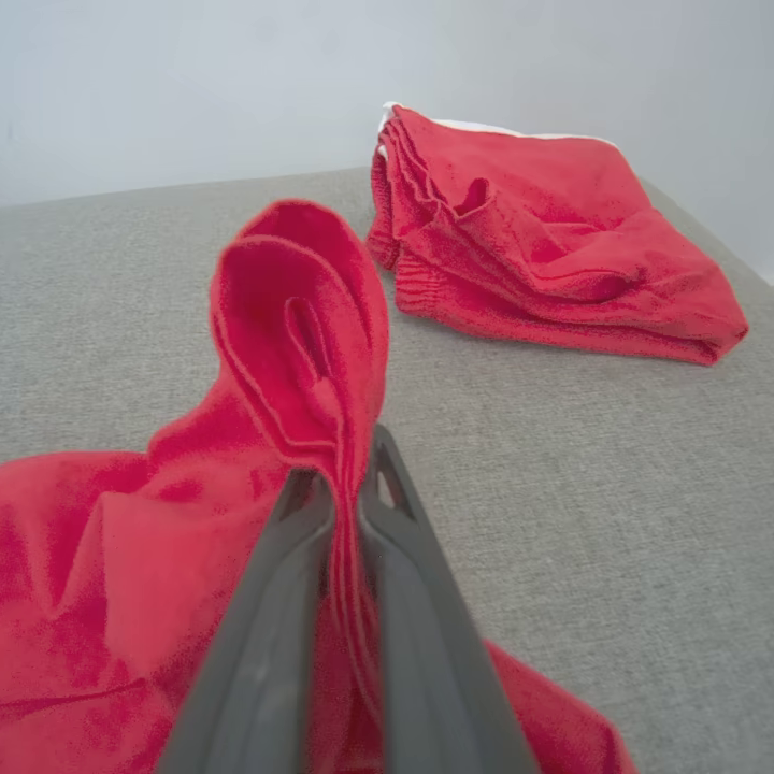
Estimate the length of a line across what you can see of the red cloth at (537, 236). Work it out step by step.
Actual size ≈ 14.9 cm
Edges: (377, 210), (718, 267)
Size in pixels = √((718 − 377)² + (267 − 210)²) = 346 px
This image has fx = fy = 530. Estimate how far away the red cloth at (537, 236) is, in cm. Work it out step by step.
Distance = focal length × actual size ÷ size in pixels = 530 × 14.9 ÷ 346 = 22.8 cm
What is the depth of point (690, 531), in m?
0.175
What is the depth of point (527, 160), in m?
0.272
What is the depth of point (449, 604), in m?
0.067
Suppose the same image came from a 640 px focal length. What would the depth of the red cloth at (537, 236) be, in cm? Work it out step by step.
Distance = focal length × actual size ÷ size in pixels = 640 × 14.9 ÷ 346 = 27.6 cm
